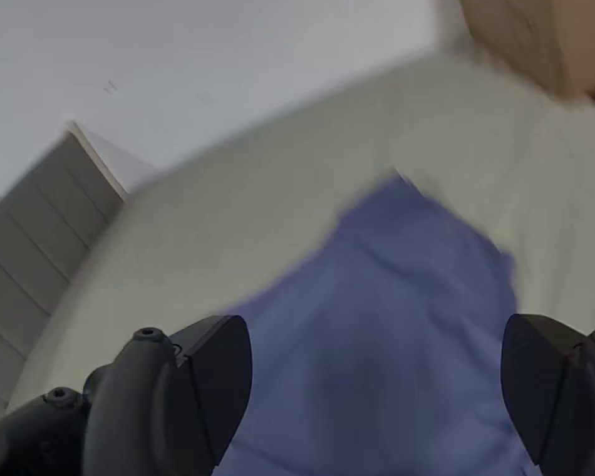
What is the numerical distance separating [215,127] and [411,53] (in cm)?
74.6

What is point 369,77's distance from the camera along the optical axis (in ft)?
3.405

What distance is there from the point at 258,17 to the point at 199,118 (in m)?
0.431

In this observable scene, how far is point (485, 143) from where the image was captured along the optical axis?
1.782ft

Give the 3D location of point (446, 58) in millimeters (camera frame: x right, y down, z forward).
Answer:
(424, -520, 877)

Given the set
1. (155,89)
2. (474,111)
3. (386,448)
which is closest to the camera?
(386,448)

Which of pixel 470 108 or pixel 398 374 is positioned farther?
pixel 470 108

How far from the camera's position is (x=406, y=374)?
36.4 cm

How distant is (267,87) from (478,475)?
46.13 inches

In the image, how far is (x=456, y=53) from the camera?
872 mm

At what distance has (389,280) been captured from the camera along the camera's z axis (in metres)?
0.462

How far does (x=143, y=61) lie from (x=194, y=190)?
531 mm

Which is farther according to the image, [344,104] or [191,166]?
[191,166]

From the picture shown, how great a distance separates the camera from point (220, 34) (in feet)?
3.359

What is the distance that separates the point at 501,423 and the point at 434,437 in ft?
0.213

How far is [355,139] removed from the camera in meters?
0.783

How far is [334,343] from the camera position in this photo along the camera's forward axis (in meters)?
0.442

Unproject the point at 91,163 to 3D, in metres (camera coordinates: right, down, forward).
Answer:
(-0.875, -0.263, 1.337)

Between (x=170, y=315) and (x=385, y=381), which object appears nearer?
(x=385, y=381)

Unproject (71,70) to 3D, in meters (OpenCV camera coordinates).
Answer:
(-0.933, -0.588, 1.139)

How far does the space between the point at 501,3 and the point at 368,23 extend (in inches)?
18.69

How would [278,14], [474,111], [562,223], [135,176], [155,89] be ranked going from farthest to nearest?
1. [135,176]
2. [155,89]
3. [278,14]
4. [474,111]
5. [562,223]

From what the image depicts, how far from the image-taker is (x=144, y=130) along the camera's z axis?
1.292 metres
